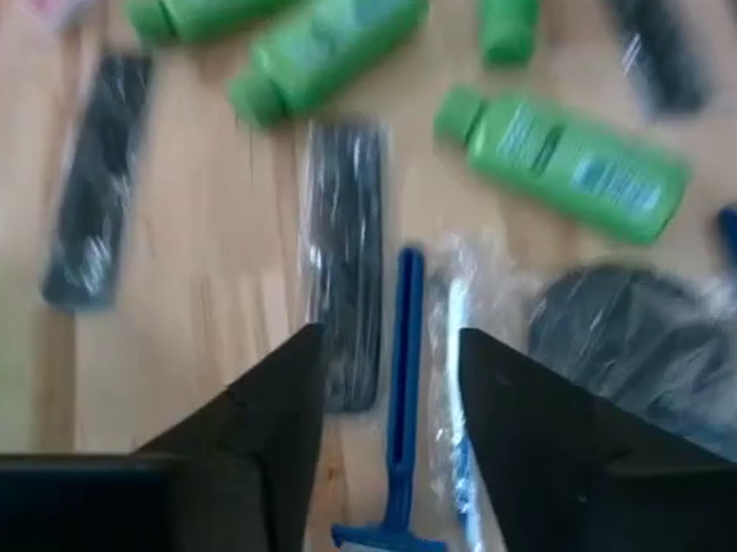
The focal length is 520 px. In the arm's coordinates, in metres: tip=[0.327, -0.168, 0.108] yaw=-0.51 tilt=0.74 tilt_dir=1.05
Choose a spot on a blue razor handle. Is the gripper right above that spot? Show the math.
Blue razor handle: pixel (403, 360)
Where the gripper would land: (371, 412)
Gap right in the image ≈ 0.011 m
Gap up in the image ≈ 0.019 m
Image right, in the arm's axes = (cos(yaw), sin(yaw)) = (cos(-0.51), sin(-0.51)) = (0.873, -0.488)
Image up, in the arm's axes = (-sin(yaw), cos(yaw)) = (0.488, 0.873)
Move = gap right · image right + gap up · image up = 0.011 · (0.873, -0.488) + 0.019 · (0.488, 0.873) = (0.019, 0.011) m
Goal = tip + move = (0.327, -0.168) + (0.019, 0.011) = (0.346, -0.157) m
Length of the move = √(0.019² + 0.011²) = 0.022 m
Lined up (within 0.02 m)? 0.022 ≥ 0.02, so no
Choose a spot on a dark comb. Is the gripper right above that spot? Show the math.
Dark comb: pixel (349, 280)
Where the gripper would land: (371, 412)
Gap right in the image ≈ -0.008 m
Gap up in the image ≈ 0.049 m
Image right, in the arm's axes = (cos(yaw), sin(yaw)) = (cos(-0.51), sin(-0.51)) = (0.873, -0.488)
Image up, in the arm's axes = (-sin(yaw), cos(yaw)) = (0.488, 0.873)
Move = gap right · image right + gap up · image up = -0.008 · (0.873, -0.488) + 0.049 · (0.488, 0.873) = (0.017, 0.047) m
Goal = tip + move = (0.327, -0.168) + (0.017, 0.047) = (0.344, -0.121) m
Length of the move = √(0.017² + 0.047²) = 0.050 m
Lined up (within 0.02 m)? 0.050 ≥ 0.02, so no
